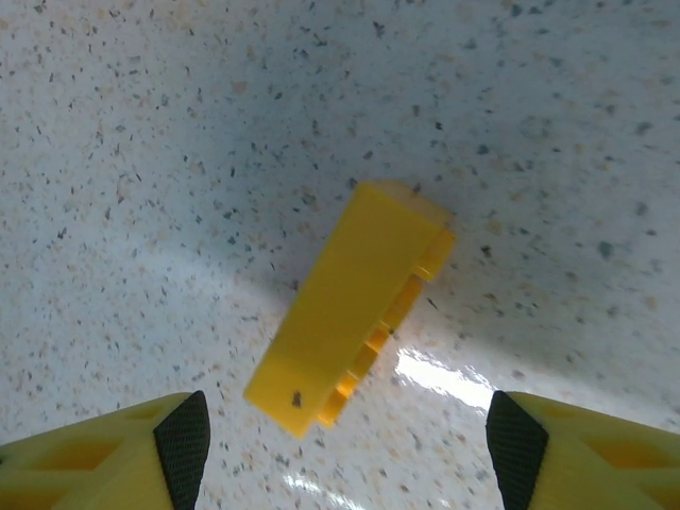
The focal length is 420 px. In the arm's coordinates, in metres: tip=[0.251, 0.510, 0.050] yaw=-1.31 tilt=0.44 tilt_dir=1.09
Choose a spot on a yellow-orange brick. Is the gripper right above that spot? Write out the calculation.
Yellow-orange brick: pixel (357, 308)
Going straight down, the gripper lands at: (358, 396)
Gap right in the picture: about 0.001 m
Gap up in the picture: about 0.024 m
Picture right, in the arm's axes = (cos(yaw), sin(yaw)) = (cos(-1.31), sin(-1.31)) = (0.258, -0.966)
Picture up, in the arm's axes = (-sin(yaw), cos(yaw)) = (0.966, 0.258)
Move = gap right * picture right + gap up * picture up = 0.001 * (0.258, -0.966) + 0.024 * (0.966, 0.258) = (0.023, 0.005) m
Goal = tip + move = (0.251, 0.510) + (0.023, 0.005) = (0.274, 0.515) m
Distance to move = sqrt(0.023^2 + 0.005^2) = 0.024 m
Lined up (within 0.02 m)? 0.024 >= 0.02, so no
